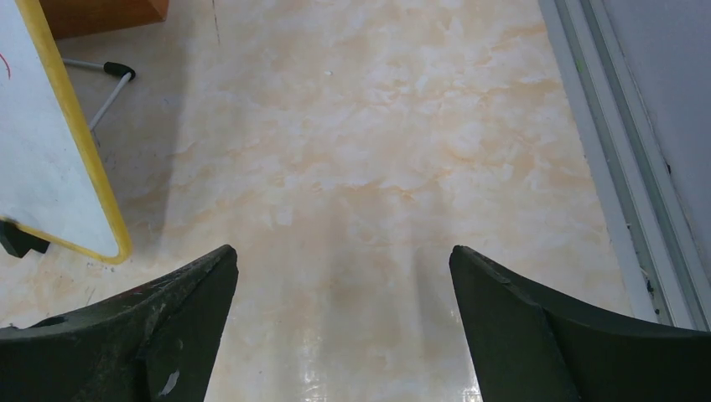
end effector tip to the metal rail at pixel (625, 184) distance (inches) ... 8.2
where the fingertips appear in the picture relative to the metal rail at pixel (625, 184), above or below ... below
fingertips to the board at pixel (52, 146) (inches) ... 6.5
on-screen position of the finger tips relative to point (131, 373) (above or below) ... above
